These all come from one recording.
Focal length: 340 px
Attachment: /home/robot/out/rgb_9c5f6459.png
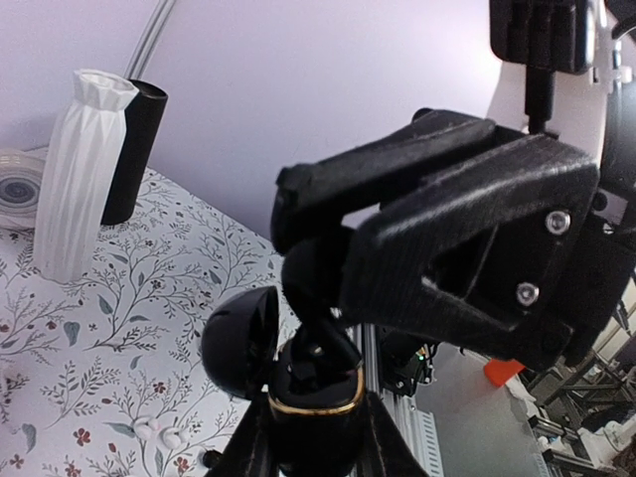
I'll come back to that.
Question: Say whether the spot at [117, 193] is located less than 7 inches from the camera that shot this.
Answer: no

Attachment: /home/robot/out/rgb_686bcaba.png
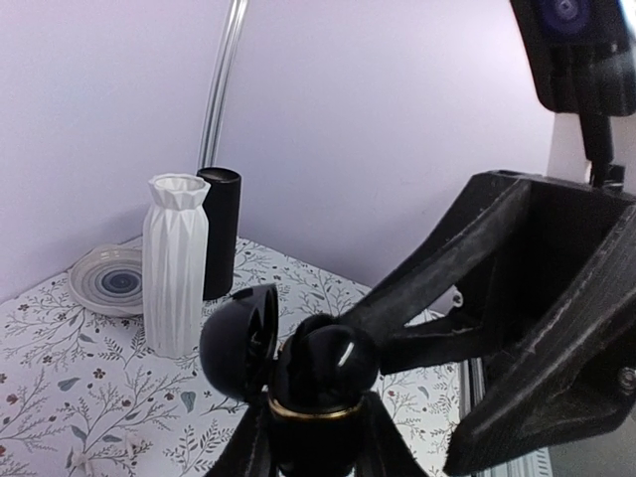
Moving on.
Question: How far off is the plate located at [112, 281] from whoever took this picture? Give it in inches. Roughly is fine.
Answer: The depth is 20 inches.

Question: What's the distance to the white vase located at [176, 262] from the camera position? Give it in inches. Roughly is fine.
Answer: Roughly 14 inches.

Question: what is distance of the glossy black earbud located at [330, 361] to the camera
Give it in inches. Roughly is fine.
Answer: That's 3 inches.

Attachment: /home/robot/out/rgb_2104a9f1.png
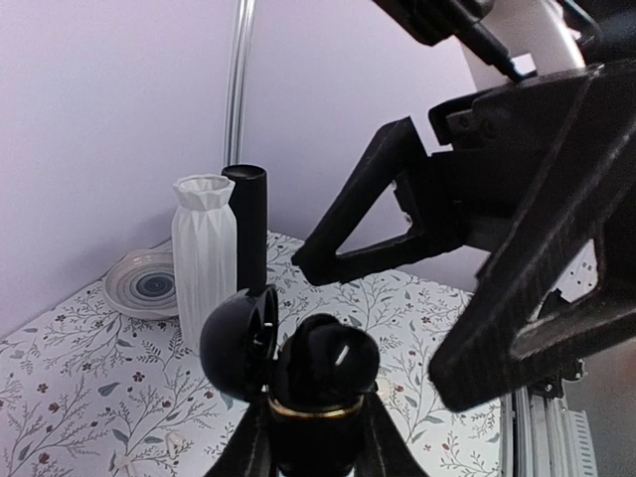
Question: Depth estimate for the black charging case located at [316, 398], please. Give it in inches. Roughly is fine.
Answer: The camera is 3 inches from the black charging case located at [316, 398].

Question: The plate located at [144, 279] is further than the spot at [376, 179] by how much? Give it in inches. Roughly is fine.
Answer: The plate located at [144, 279] sits 16 inches further back.

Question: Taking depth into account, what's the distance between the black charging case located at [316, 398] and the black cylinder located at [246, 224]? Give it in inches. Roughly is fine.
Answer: Close to 18 inches.

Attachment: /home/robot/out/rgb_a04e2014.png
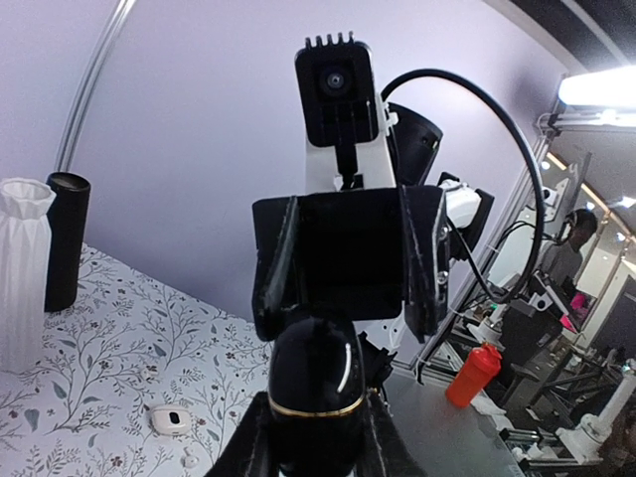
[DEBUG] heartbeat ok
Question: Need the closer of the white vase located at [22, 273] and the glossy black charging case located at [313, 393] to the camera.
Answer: The glossy black charging case is the nearer one.

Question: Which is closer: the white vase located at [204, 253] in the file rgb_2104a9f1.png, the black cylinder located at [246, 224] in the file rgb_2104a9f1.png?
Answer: That's the white vase.

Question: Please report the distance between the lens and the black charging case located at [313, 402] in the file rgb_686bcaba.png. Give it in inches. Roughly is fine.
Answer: The black charging case located at [313, 402] in the file rgb_686bcaba.png sits about 3 inches away.

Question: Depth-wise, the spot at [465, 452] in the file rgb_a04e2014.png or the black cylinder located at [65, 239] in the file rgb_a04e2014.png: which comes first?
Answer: the black cylinder located at [65, 239] in the file rgb_a04e2014.png

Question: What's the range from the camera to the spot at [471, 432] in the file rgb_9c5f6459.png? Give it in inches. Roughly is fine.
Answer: Around 20 inches.

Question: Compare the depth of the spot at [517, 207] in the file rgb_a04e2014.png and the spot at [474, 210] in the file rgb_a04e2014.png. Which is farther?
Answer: I think the spot at [517, 207] in the file rgb_a04e2014.png.

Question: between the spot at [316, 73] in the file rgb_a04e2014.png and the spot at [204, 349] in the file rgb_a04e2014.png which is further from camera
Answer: The spot at [204, 349] in the file rgb_a04e2014.png is the more distant one.

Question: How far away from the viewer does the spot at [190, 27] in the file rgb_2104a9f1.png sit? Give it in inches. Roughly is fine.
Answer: The camera is 22 inches from the spot at [190, 27] in the file rgb_2104a9f1.png.

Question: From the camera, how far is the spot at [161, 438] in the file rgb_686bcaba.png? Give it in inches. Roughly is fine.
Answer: Looks like 12 inches.

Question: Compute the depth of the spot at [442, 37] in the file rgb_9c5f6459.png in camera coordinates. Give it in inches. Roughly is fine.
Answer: About 22 inches.

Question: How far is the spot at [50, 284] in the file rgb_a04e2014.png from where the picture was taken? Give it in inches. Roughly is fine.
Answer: 16 inches, roughly.

